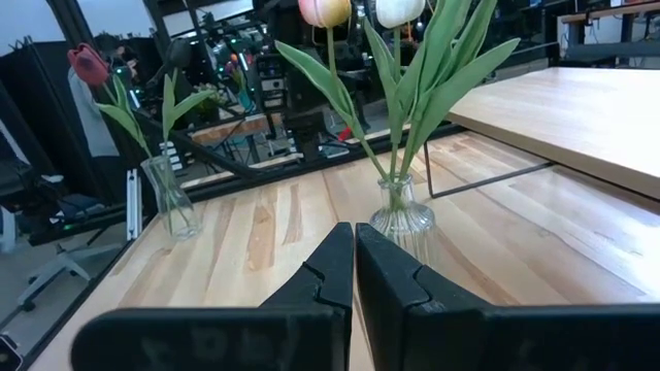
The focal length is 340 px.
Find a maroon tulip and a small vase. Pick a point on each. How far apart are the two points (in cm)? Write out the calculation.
Maroon tulip: at (88, 63), depth ~ 39.2 cm
Small vase: at (182, 225), depth ~ 57.8 cm
Difference in the image plane ~ 21.7 cm
Depth difference = 57.8 - 39.2 = 18.6 cm
Distance = sqrt(difference in the image plane**2 + depth difference**2) = sqrt(21.7**2 + 18.6**2) = 28.6 cm
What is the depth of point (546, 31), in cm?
373.3
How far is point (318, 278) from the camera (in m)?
0.068
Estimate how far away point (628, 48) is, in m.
2.667
